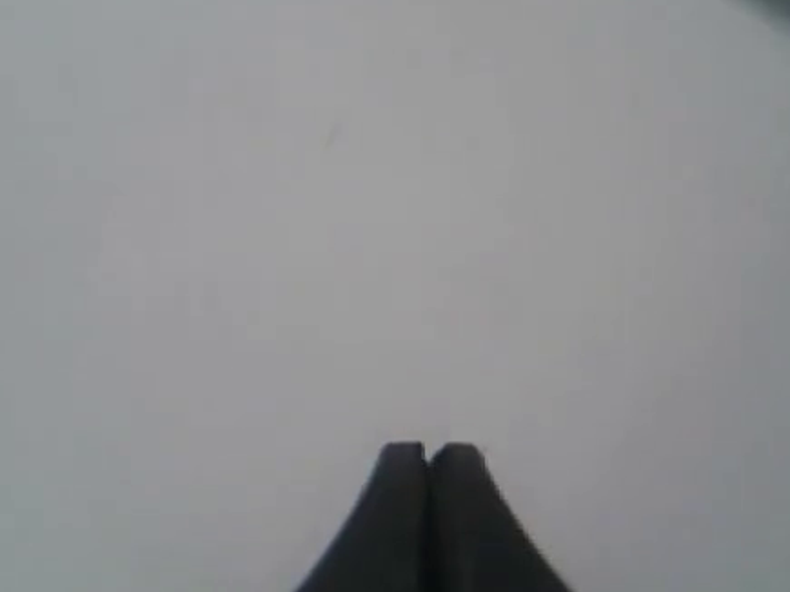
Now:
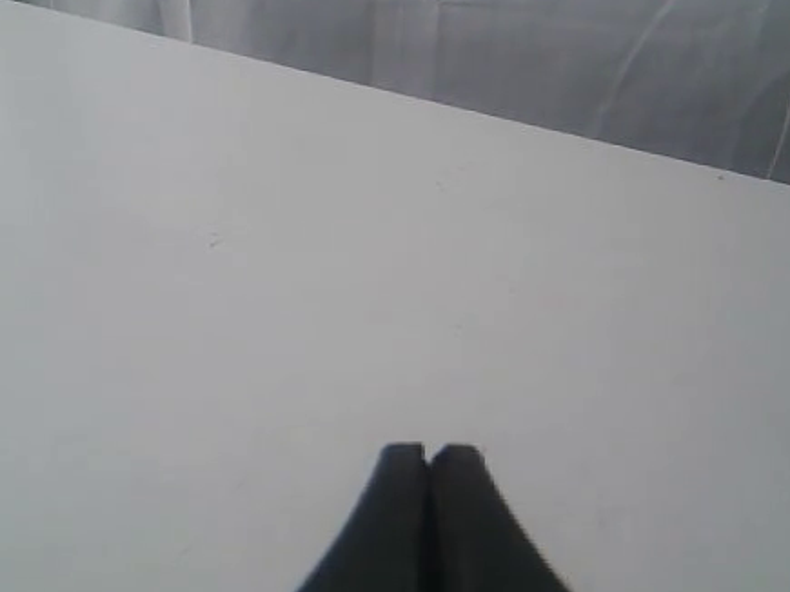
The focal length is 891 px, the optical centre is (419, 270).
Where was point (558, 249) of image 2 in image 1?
[726, 285]
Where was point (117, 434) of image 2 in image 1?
[156, 474]
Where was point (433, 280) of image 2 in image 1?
[568, 304]
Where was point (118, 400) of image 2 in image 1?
[167, 420]
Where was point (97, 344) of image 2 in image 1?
[157, 323]
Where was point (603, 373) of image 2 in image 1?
[747, 499]
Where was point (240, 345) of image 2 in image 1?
[324, 362]
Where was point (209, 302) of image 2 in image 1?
[299, 284]
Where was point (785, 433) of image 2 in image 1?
out of view
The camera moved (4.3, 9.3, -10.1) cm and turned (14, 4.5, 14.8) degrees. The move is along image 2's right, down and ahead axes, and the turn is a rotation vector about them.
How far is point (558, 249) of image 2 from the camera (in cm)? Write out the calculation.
Match in image 1: (726, 285)
Lens distortion: small
Corrected for the turn = (726, 285) rotated by (-14, -4.5, -14.8) degrees = (678, 431)
Shift in y = 431 − 249 = 182 px
Pixels from centre = 431 − 270 = 161 px
Depth = (focal length × move down − pixels from centre × move ahead) / shift = (891 × 9.3 − 161 × (-10.1)) / 182 = (8286.3 − (-1626.1)) / 182 = 9912.4 / 182 = 54.5 cm
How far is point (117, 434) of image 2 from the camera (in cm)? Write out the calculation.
Match in image 1: (156, 474)
Lens distortion: small
Corrected for the turn = (156, 474) rotated by (-14, -4.5, -14.8) degrees = (146, 810)
Shift in y = 810 − 434 = 376 px
Pixels from centre = 810 − 270 = 540 px
Depth = (focal length × move down − pixels from centre × move ahead) / shift = (891 × 9.3 − 540 × (-10.1)) / 376 = (8286.3 − (-5454)) / 376 = 13740.3 / 376 = 36.5 cm
